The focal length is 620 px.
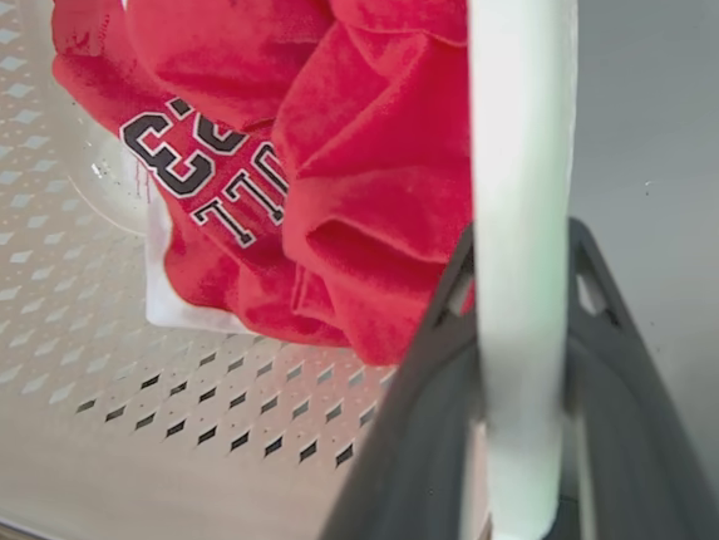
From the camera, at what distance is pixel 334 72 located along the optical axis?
0.644 feet

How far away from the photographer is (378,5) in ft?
0.597

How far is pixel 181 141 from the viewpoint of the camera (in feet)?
0.780

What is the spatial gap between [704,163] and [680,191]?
0.082ft

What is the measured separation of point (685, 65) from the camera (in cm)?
35.2

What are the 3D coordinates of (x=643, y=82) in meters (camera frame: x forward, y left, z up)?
(0.370, -0.183, 0.123)

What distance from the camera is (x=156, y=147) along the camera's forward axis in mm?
240

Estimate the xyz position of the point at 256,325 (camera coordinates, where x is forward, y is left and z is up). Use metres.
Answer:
(0.240, 0.035, -0.019)

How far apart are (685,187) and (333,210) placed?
30.6 centimetres

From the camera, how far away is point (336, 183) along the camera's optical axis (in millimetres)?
184

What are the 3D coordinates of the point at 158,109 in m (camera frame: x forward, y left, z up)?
(0.242, 0.071, 0.059)

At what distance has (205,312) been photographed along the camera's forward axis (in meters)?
0.261

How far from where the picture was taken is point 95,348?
0.896 feet

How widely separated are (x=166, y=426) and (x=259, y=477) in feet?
0.143

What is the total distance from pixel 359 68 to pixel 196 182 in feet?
0.246

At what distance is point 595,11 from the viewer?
368mm
